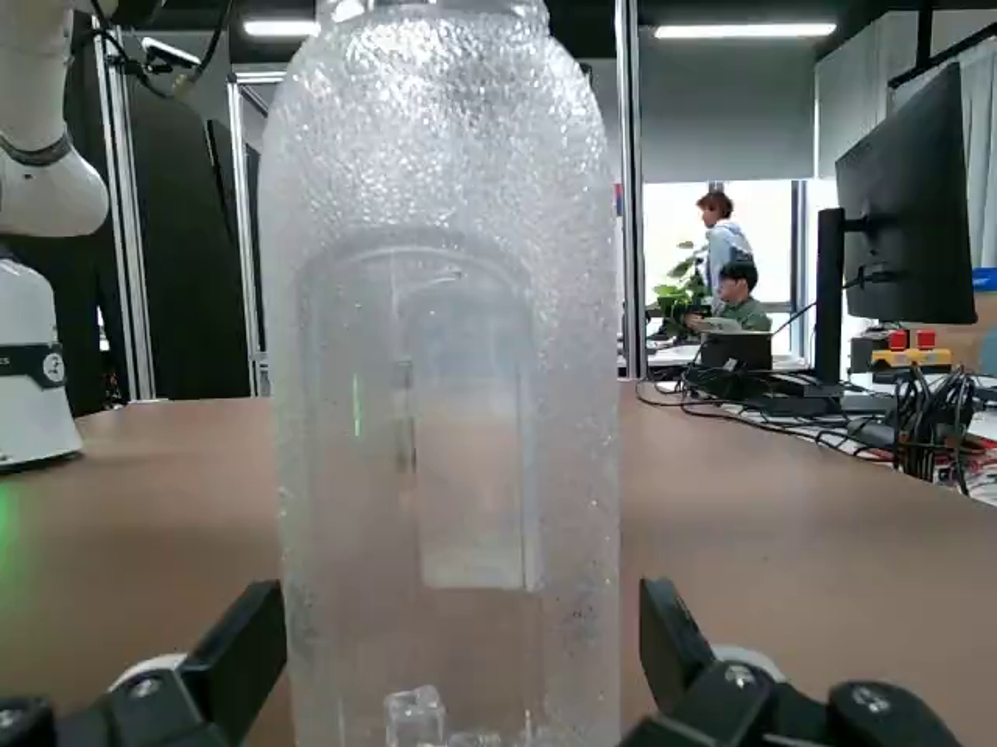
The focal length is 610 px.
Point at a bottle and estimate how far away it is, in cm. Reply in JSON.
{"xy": [438, 179], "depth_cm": 12.6}
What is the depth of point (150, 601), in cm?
36.3
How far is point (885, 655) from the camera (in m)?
0.28
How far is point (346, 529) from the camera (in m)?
0.13
